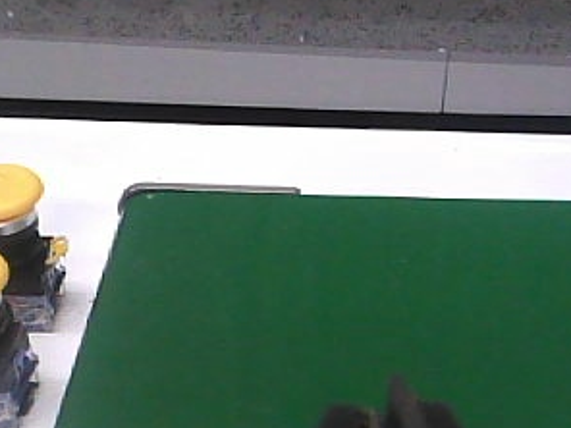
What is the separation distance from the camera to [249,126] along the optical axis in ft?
1.999

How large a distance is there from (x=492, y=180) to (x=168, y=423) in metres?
0.301

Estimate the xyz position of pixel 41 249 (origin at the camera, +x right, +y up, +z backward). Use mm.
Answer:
(-110, -17, -448)

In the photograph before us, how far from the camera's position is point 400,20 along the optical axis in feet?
1.837

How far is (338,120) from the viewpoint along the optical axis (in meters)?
0.612

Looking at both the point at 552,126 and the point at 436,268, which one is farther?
the point at 552,126

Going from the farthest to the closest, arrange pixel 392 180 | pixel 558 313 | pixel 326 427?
pixel 392 180 > pixel 558 313 > pixel 326 427

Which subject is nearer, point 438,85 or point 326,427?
point 326,427

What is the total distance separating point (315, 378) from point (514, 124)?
1.053ft

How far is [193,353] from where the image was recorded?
13.96 inches

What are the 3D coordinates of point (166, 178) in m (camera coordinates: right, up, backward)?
(-0.068, 0.020, -0.563)

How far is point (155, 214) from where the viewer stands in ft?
1.380

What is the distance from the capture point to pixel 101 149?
58.6 cm

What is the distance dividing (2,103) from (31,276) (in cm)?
20.6

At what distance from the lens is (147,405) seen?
33.4 centimetres

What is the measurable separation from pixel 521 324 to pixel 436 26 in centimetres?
25.1

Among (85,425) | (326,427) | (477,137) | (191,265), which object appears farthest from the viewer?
(477,137)

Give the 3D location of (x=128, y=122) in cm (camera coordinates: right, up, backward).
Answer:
(-9.8, 5.7, -61.4)

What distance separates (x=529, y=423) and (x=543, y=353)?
0.036 m

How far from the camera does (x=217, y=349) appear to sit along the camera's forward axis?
0.356 metres

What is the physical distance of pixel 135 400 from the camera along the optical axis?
337 millimetres

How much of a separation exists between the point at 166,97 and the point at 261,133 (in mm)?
63

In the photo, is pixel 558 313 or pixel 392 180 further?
pixel 392 180
